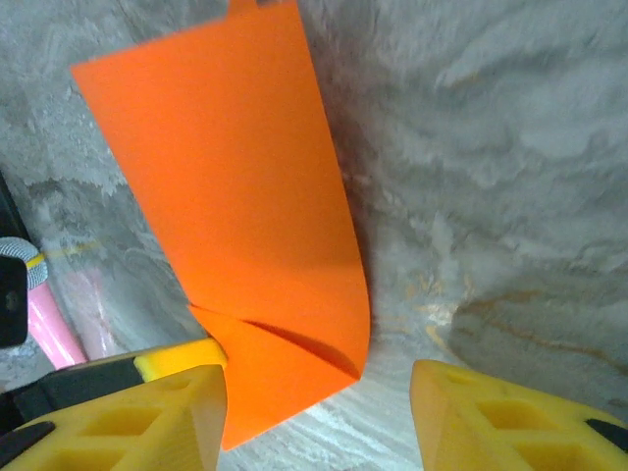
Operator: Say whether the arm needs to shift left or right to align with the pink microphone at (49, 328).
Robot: Left
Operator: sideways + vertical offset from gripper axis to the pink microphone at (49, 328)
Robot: Left 25.4 cm, down 16.3 cm
